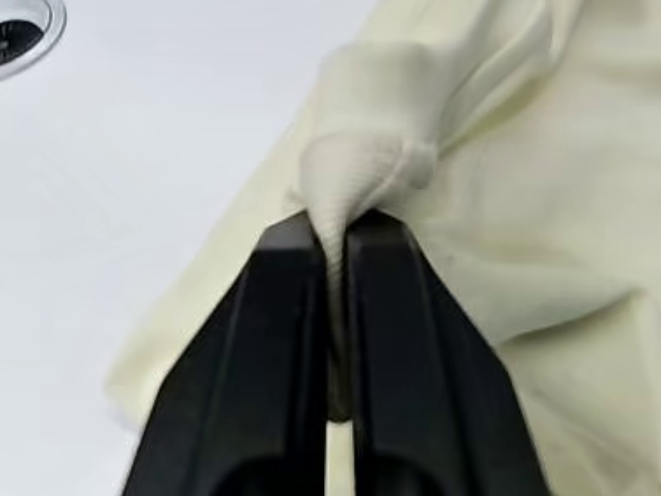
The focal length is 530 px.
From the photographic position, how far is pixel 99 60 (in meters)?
0.231

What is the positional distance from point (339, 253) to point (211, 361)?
0.024 m

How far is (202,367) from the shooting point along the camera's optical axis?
6.6 centimetres

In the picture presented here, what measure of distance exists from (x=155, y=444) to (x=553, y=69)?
175 millimetres

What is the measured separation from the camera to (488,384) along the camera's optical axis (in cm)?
6.1

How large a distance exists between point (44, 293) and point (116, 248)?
0.99 inches

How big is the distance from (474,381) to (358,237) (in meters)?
0.026

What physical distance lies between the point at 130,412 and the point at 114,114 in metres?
0.118

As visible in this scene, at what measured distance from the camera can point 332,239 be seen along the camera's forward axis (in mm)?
79

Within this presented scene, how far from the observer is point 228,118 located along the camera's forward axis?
20.6cm

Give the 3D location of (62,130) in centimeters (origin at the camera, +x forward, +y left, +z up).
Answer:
(21.4, 10.4, 4.6)

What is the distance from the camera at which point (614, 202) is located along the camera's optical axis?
159 mm

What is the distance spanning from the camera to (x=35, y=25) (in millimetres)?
246

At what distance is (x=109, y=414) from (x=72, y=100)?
0.130m

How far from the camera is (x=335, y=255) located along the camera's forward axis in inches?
3.08

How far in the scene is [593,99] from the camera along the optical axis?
175 millimetres

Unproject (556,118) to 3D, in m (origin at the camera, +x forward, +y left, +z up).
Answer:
(0.173, -0.077, 0.044)

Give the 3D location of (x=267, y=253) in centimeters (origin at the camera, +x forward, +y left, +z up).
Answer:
(7.5, 0.9, -0.1)
